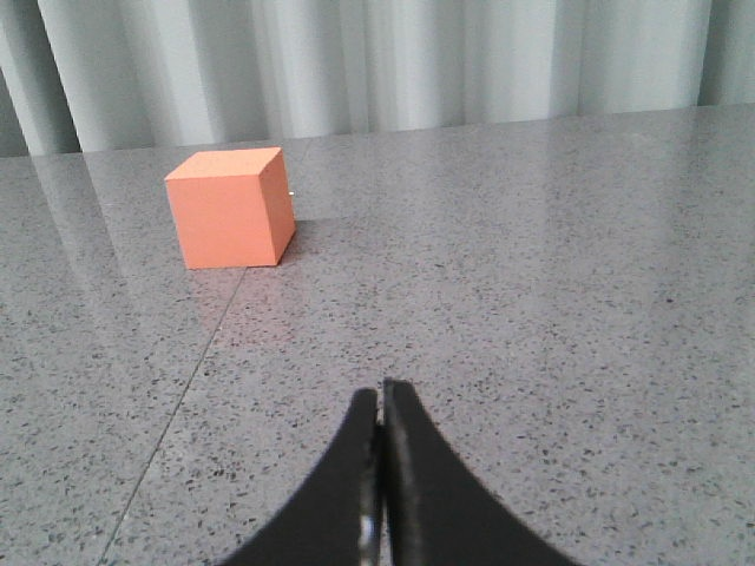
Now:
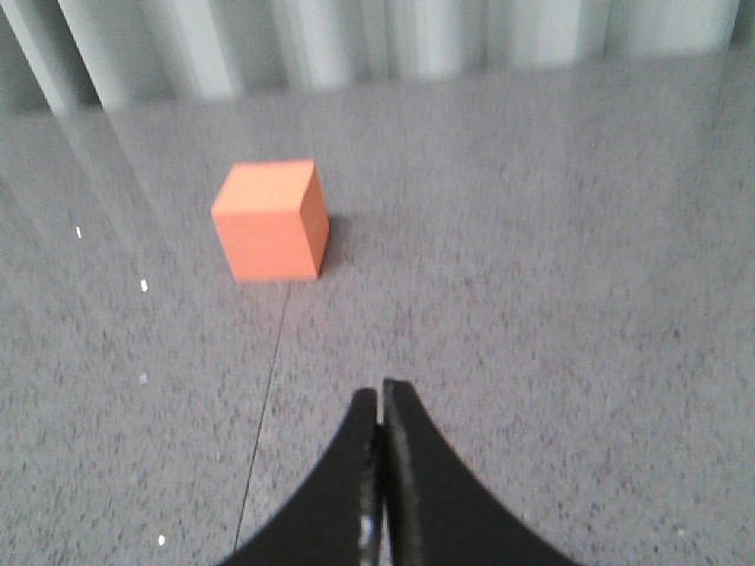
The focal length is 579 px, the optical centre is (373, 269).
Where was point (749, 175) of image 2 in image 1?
[730, 185]
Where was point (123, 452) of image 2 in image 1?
[18, 412]
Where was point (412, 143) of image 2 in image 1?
[387, 170]
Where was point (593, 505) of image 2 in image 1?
[585, 452]
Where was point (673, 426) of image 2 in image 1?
[674, 378]
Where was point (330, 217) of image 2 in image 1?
[298, 221]
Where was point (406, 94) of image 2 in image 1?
[384, 141]
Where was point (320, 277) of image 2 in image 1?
[280, 264]
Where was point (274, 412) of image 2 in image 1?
[207, 374]
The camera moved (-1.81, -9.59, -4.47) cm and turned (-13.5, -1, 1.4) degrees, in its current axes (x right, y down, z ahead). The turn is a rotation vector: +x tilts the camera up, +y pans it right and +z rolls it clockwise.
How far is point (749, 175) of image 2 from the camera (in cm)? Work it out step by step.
Match in image 1: (730, 185)
Lens distortion: small
Corrected for the turn = (730, 185) rotated by (13.5, 1, -1.4) degrees = (765, 26)
Shift in y = 26 - 175 = -149 px
Pixels from centre = 26 - 269 = -243 px
Depth = (focal length * move down - pixels from centre * move ahead) / shift = (579 * (-9.59) - (-243) * (-4.47)) / (-149) = (-5552.61 - 1086.21) / (-149) = -6638.82 / (-149) = 44.6 cm
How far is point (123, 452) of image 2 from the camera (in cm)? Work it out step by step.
Match in image 1: (18, 412)
Lens distortion: small
Corrected for the turn = (18, 412) rotated by (13.5, 1, -1.4) degrees = (44, 280)
Shift in y = 280 - 452 = -172 px
Pixels from centre = 280 - 269 = 11 px
Depth = (focal length * move down - pixels from centre * move ahead) / shift = (579 * (-9.59) - 11 * (-4.47)) / (-172) = (-5552.61 - (-49.17)) / (-172) = -5503.44 / (-172) = 32.0 cm
